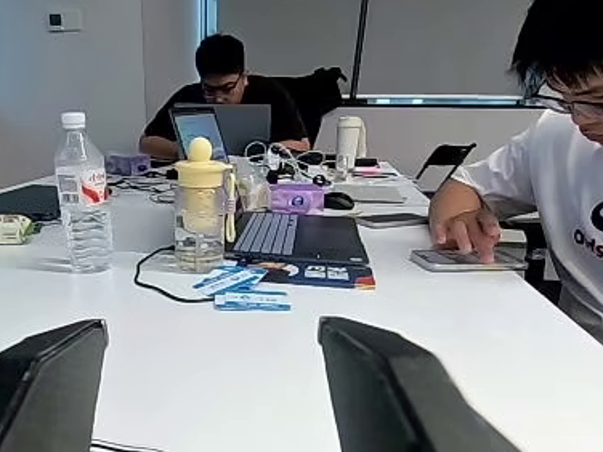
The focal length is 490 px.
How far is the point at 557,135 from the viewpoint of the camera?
0.91m

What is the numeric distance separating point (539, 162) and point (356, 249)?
34.2cm

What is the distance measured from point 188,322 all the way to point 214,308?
5.5cm

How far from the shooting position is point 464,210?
99.7cm

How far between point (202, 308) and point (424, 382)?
0.55m

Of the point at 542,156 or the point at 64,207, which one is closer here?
the point at 64,207

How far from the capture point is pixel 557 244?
88.8 centimetres

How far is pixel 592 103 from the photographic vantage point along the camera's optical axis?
66.8cm

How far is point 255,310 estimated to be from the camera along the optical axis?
60.3 cm

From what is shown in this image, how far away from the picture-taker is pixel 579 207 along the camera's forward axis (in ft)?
2.77

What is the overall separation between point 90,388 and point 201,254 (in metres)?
0.65

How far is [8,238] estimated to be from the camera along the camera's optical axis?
0.80 meters

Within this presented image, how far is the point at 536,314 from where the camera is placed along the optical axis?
651 mm

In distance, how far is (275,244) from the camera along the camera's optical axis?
864mm

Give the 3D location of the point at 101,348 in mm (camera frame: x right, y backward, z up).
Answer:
(-41, -93, -25)

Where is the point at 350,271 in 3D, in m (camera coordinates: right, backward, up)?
(0.073, -0.755, -0.070)

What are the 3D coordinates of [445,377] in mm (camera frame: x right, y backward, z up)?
(20, -71, -22)

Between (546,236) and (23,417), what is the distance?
0.97 meters

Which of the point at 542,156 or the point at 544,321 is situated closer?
the point at 544,321

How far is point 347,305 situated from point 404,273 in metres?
0.17
